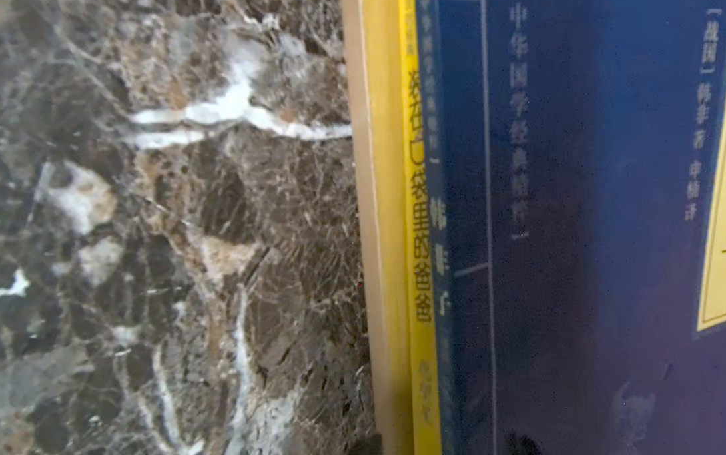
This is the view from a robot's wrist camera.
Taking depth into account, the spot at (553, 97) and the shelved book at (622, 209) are 3.7 cm apart.
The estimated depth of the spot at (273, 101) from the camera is 13.5 cm.
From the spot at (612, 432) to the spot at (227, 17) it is 15.2 cm.
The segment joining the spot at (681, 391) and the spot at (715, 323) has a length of 2.3 cm.
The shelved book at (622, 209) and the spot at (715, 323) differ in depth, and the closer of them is the shelved book at (622, 209).
